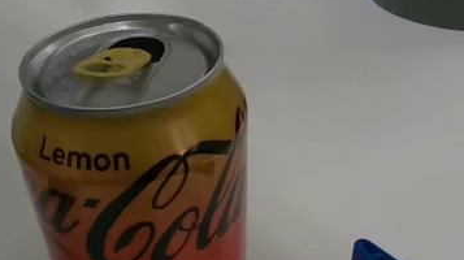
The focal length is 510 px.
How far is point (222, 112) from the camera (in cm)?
12.7
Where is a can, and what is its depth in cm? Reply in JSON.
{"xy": [134, 206], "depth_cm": 12.1}
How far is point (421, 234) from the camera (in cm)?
23.2
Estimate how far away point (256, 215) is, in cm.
25.1
